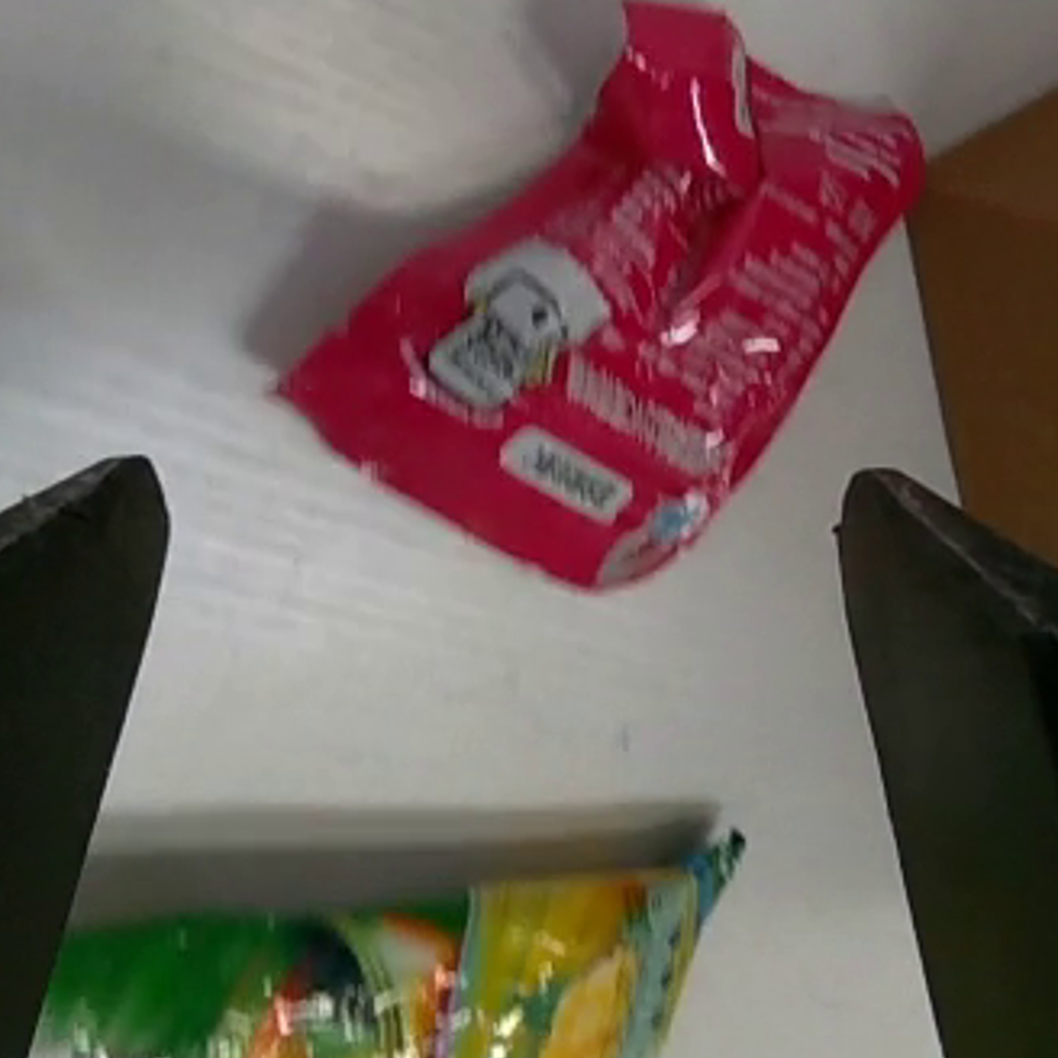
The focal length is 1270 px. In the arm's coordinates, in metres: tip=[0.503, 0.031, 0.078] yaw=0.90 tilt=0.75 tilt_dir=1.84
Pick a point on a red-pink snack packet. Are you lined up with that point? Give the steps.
Red-pink snack packet: pixel (575, 369)
Going straight down, the gripper lands at: (366, 391)
Error right in the image ≈ 0.031 m
Error up in the image ≈ 0.001 m
Image right, in the arm's axes = (cos(yaw), sin(yaw)) = (cos(0.90), sin(0.90)) = (0.622, 0.783)
Image up, in the arm's axes = (-sin(yaw), cos(yaw)) = (-0.783, 0.622)
Move = error right · image right + error up · image up = 0.031 · (0.622, 0.783) + 0.001 · (-0.783, 0.622) = (0.018, 0.025) m
Target = tip + move = (0.503, 0.031) + (0.018, 0.025) = (0.521, 0.056) m
Distance to move = √(0.018² + 0.025²) = 0.031 m
Lined up (within 0.02 m)? 0.031 ≥ 0.02, so no
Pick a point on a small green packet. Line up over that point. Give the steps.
Small green packet: pixel (517, 998)
Going straight down, the gripper lands at: (366, 391)
Error right in the image ≈ 0.021 m
Error up in the image ≈ -0.117 m
Image right, in the arm's axes = (cos(yaw), sin(yaw)) = (cos(0.90), sin(0.90)) = (0.622, 0.783)
Image up, in the arm's axes = (-sin(yaw), cos(yaw)) = (-0.783, 0.622)
Move = error right · image right + error up · image up = 0.021 · (0.622, 0.783) + (-0.117) · (-0.783, 0.622) = (0.105, -0.056) m
Target = tip + move = (0.503, 0.031) + (0.105, -0.056) = (0.608, -0.025) m
Distance to move = √(0.105² + (-0.056)²) = 0.119 m
Already lined up (within 0.02 m)? 0.119 ≥ 0.02, so no
